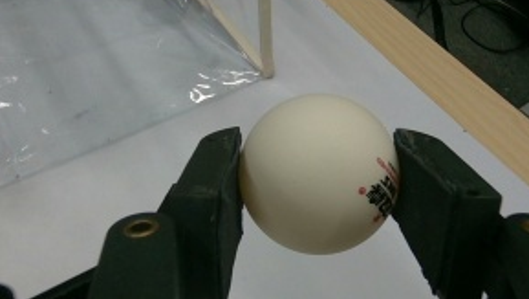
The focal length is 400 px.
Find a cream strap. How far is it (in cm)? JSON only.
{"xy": [262, 61], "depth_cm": 34.8}
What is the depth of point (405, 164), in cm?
8.8
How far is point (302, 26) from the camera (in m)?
0.42
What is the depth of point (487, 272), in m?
0.07
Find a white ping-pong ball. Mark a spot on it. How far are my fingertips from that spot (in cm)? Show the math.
Where the fingertips would meet: pixel (316, 160), depth: about 11.2 cm
White ping-pong ball: pixel (319, 164), depth: about 8.1 cm
Ahead = object depth - fingertip depth = 8.1 - 11.2 = -3.1 cm
Right of the fingertips: about -0.2 cm
Down from the fingertips: about -0.1 cm
Straight-line distance = sqrt(ahead^2 + right^2 + down^2) = sqrt((-3.1)^2 + (-0.2)^2 + (-0.1)^2) = 3.1 cm
